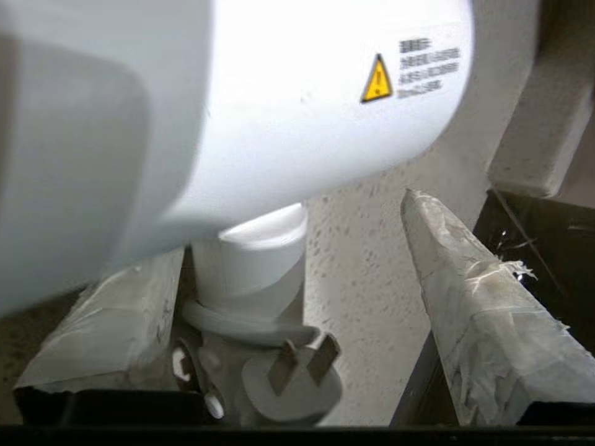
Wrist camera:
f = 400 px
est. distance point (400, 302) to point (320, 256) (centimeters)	9.9
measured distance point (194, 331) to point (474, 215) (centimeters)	23.7
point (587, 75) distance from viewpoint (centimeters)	26.8
